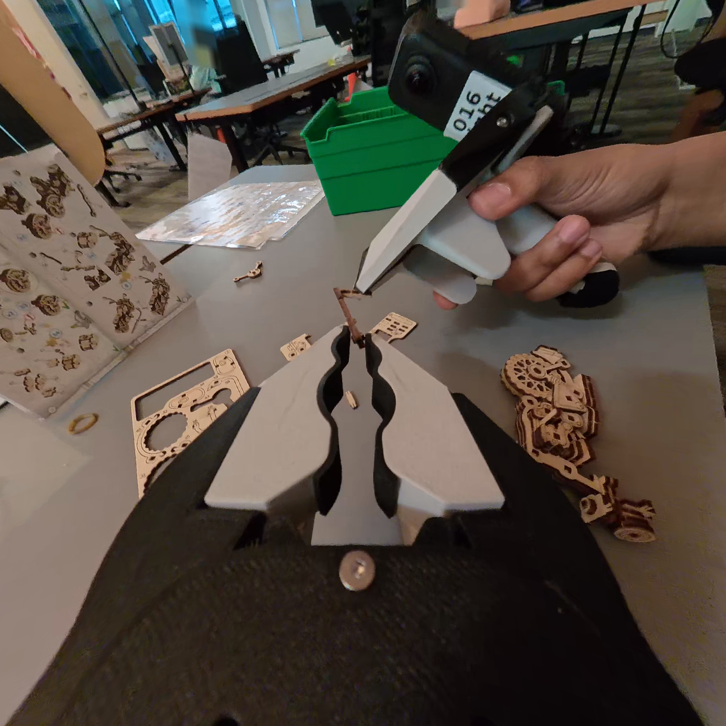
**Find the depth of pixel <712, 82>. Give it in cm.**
123.5

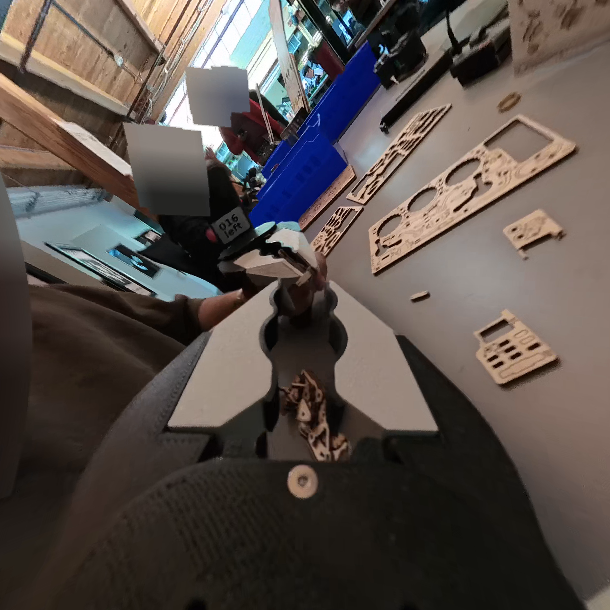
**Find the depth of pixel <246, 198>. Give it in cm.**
101.7

